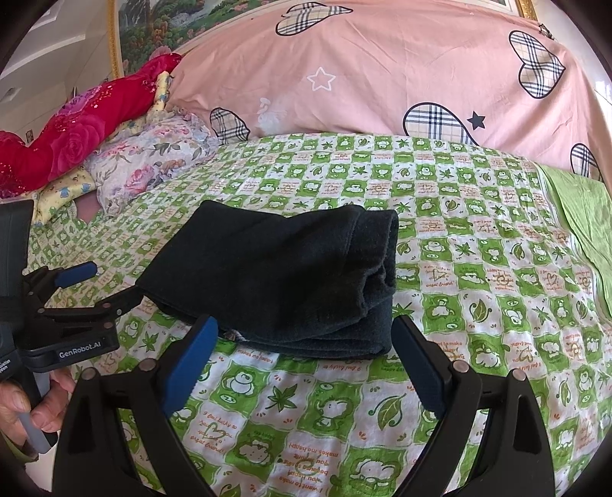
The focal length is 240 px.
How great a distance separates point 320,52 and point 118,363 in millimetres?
650

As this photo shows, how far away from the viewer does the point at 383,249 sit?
0.165m

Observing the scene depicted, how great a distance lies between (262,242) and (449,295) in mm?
183

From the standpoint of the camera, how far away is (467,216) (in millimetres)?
269

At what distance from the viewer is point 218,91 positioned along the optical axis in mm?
522

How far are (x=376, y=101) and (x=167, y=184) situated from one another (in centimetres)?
54.9

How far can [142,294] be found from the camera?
0.175m

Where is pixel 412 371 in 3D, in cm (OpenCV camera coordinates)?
(4.5, 4.9, 8.0)

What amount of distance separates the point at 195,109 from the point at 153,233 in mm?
481

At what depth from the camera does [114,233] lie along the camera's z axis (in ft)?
1.362

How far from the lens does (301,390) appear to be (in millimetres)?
159

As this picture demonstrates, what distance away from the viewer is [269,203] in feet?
1.280

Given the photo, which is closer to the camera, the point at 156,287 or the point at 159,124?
the point at 156,287

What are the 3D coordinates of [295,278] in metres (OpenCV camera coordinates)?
(-0.006, 0.019, 0.178)

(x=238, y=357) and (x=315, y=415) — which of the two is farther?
(x=238, y=357)

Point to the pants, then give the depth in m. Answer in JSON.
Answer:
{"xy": [275, 275], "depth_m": 0.184}

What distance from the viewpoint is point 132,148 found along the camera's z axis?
0.508 m

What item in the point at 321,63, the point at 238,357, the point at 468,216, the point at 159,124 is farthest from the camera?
the point at 159,124
